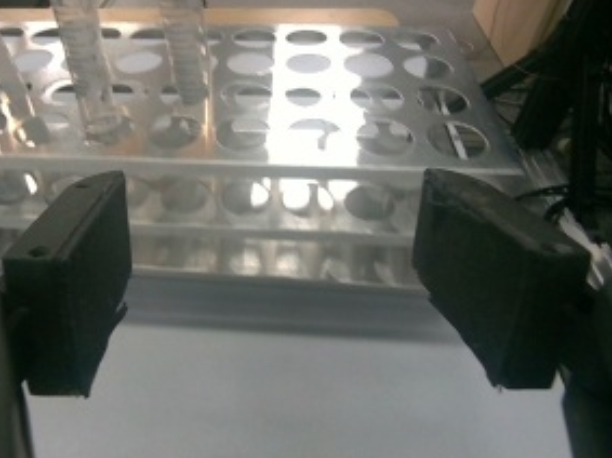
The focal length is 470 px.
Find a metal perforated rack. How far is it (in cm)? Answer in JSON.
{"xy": [273, 171], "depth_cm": 15.1}
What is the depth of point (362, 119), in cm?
16.5
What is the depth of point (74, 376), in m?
0.075
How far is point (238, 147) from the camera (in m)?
0.155
